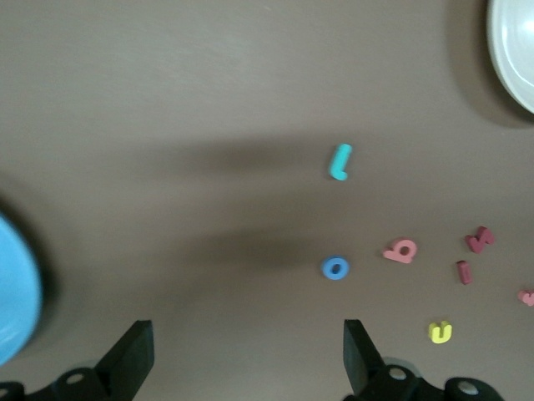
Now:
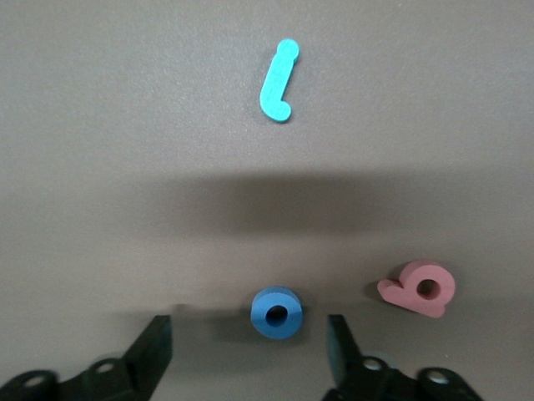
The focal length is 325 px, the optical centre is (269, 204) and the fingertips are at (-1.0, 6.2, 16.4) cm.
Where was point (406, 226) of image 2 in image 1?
[390, 221]
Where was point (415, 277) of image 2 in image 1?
[398, 246]
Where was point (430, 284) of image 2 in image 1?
[405, 248]
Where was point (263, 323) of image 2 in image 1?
[329, 272]
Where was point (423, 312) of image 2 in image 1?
[402, 261]
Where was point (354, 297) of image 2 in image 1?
[370, 257]
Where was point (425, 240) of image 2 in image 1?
[402, 227]
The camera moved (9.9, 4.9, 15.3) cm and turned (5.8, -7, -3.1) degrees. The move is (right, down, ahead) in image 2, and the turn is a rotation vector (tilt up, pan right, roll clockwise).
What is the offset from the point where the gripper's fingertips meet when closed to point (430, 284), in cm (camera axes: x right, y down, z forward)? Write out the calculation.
Same point in image 1: (405, 248)
Lens distortion: small, but the shift is too small to rely on once the turn is undone
Depth ≈ 16.1 cm
Right of the camera = (x - centre x) * depth / focal length = (430 - 269) * 16.1 / 325 = 8.0 cm
Down from the camera = (y - centre y) * depth / focal length = (284 - 204) * 16.1 / 325 = 4.0 cm
From the fingertips = (right, down, depth) - fingertips = (8.0, 4.0, 16.1) - (-1.0, 6.2, 16.4) = (9.0, -2.2, -0.3) cm
Between the fingers? no
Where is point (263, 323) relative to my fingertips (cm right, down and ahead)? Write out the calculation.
Same point in image 1: (329, 272)
Lens distortion: small
With the camera's turn undone = (329, 272) rotated by (-5.8, 7, 3.1) degrees = (369, 314)
Disparity in x = 369 - 263 = 106 px
Pixels from centre = 369 - 269 = 100 px
Depth = (focal length * move right - pixels from centre * move ahead) / disparity = (325 * 9.9 - 100 * 15.3) / 106 = (3217.5 - 1530) / 106 = 1687.5 / 106 = 15.9 cm
Right of the camera = (x - centre x) * depth / focal length = (263 - 269) * 15.9 / 325 = -0.3 cm
Down from the camera = (y - centre y) * depth / focal length = (323 - 204) * 15.9 / 325 = 5.8 cm
From the fingertips = (right, down, depth) - fingertips = (-0.3, 5.8, 15.9) - (-1.0, 6.2, 16.4) = (0.7, -0.4, -0.5) cm
Between the fingers? yes
